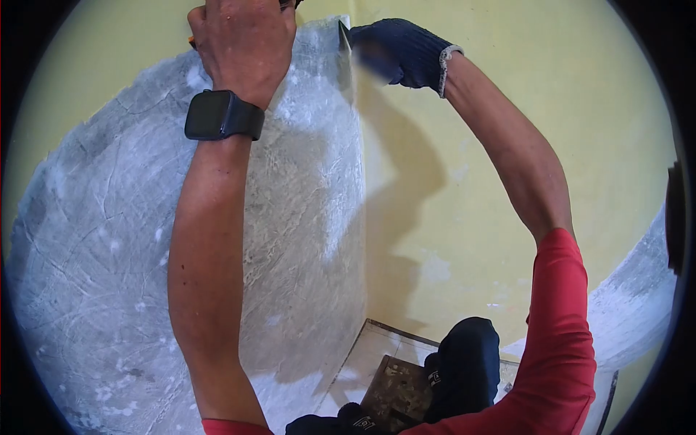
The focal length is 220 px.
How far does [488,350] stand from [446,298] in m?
0.534

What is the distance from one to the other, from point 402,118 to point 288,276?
1.273 ft

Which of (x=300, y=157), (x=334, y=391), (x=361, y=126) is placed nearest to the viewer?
(x=300, y=157)

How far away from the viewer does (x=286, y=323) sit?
1.385 ft

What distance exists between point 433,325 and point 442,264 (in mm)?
532

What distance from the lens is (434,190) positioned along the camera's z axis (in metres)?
0.517

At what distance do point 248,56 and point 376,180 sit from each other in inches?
19.65

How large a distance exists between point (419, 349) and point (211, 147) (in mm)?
1565

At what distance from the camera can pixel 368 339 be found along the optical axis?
56.06 inches

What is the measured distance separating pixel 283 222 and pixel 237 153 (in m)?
0.192

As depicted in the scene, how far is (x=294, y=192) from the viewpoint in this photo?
13.19 inches

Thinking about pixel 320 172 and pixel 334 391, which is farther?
pixel 334 391

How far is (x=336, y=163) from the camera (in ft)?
1.429

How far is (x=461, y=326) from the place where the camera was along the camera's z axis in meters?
0.370

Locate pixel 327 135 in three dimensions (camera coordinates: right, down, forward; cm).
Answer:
(-2.8, -14.6, 37.2)

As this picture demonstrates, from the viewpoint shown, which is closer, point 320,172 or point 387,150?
point 320,172

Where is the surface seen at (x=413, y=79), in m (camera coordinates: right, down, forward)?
(0.078, -0.155, 0.204)

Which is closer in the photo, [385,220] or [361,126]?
[361,126]

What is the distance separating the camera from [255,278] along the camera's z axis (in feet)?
0.988

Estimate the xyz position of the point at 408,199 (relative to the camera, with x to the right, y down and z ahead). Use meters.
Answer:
(0.176, -0.050, 0.584)

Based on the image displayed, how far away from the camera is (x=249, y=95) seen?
13.6 cm

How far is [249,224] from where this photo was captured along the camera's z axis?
26.5 cm

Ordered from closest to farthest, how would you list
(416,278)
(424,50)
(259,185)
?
(424,50)
(259,185)
(416,278)
